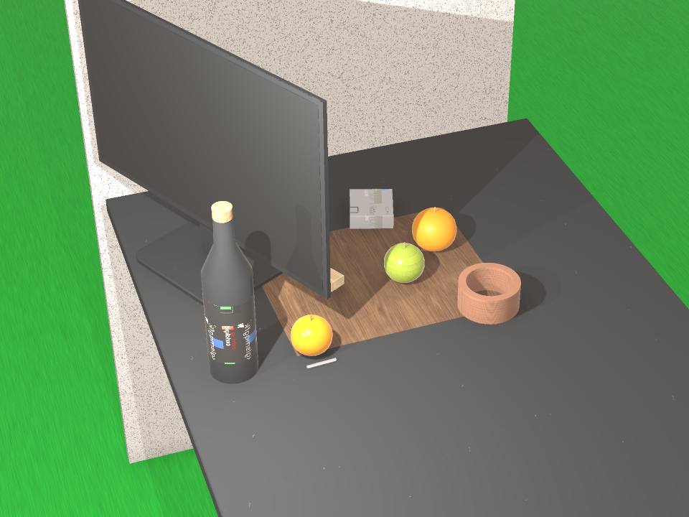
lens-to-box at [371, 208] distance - 2.54 m
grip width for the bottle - 0.07 m
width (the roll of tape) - 0.10 m
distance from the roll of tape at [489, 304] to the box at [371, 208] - 0.34 m
